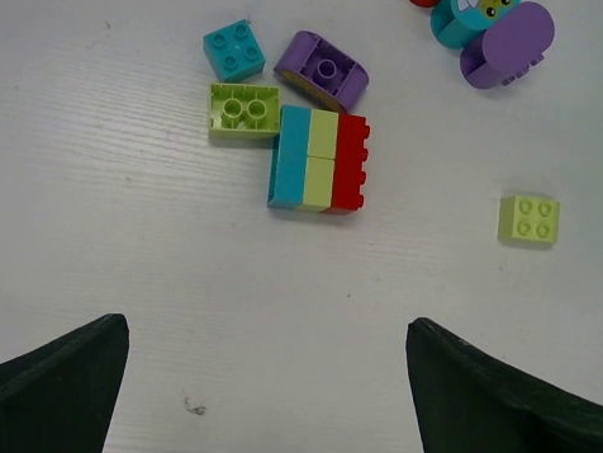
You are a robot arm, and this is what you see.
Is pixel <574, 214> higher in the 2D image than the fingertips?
yes
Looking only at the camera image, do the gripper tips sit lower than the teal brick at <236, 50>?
yes
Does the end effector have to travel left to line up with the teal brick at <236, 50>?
yes
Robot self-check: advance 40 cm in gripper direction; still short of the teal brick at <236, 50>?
no
